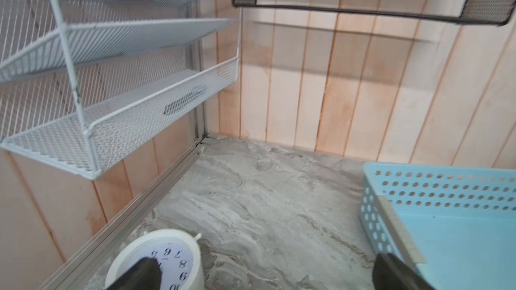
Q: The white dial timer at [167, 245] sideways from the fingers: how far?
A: That's 110mm left.
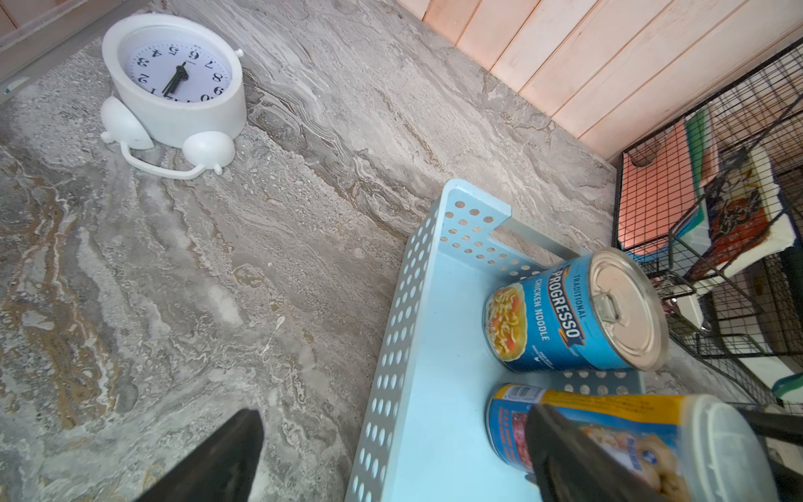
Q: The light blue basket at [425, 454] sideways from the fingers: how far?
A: That's 23mm right.
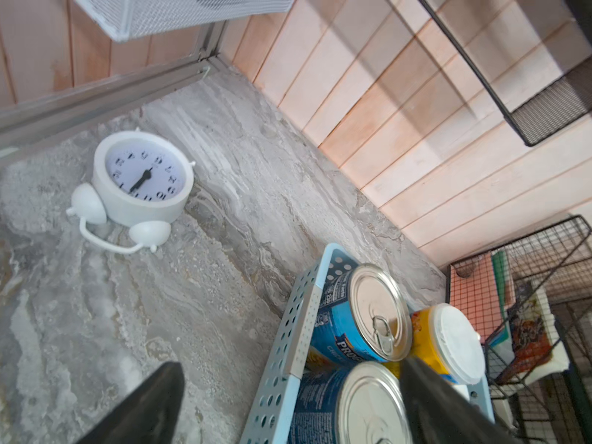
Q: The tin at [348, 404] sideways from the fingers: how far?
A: That's 41mm right.
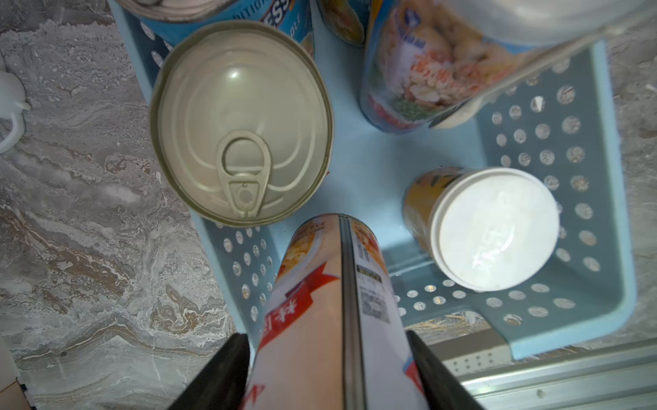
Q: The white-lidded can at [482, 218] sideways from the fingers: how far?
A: That's 85mm right.
